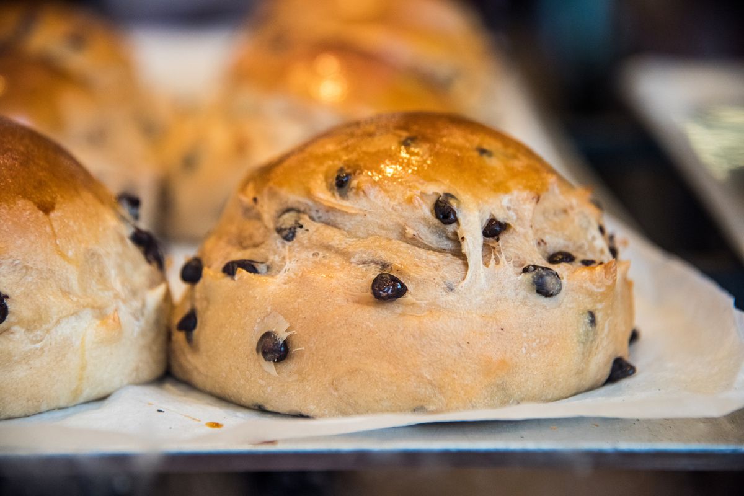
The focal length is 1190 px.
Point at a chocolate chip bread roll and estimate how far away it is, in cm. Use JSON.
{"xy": [405, 276], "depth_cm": 26.3}
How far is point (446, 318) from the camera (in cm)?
25.8
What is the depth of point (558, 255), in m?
0.275
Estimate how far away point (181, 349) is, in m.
0.284
